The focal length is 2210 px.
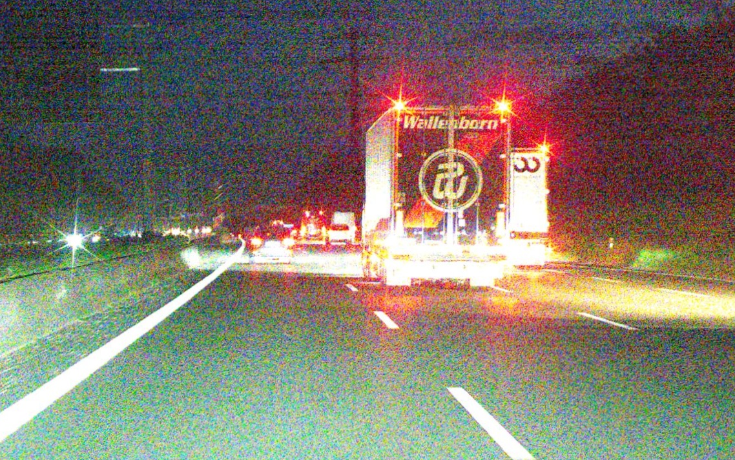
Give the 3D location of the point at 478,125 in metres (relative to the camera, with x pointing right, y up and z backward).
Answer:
(2.29, 2.15, -45.92)

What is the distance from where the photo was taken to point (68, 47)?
3093 inches

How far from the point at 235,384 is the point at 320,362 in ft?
11.4

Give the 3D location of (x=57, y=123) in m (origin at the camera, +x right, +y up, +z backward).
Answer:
(-11.03, 3.76, -78.61)

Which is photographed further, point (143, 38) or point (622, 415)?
point (143, 38)

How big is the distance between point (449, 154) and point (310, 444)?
30.4 m

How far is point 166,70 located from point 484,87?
109 feet

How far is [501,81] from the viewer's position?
4604 centimetres

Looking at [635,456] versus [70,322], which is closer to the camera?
[635,456]

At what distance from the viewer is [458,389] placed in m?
20.8

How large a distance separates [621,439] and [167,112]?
6220 centimetres

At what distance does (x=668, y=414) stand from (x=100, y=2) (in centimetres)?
6222

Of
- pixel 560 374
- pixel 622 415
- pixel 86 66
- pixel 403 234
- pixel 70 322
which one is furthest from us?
pixel 86 66

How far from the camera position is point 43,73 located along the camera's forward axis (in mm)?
78518

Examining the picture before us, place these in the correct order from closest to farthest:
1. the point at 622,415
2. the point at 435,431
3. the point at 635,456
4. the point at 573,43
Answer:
the point at 635,456
the point at 435,431
the point at 622,415
the point at 573,43

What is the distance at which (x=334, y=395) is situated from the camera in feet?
65.2

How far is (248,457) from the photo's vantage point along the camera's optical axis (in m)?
14.8

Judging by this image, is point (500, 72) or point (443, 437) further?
point (500, 72)

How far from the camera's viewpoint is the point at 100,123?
257 feet

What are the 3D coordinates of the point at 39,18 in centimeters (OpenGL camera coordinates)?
(-1167, 748, -7860)

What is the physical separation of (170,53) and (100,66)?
8.25 ft

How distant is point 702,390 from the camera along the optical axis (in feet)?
68.9

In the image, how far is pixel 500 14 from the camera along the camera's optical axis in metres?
45.7
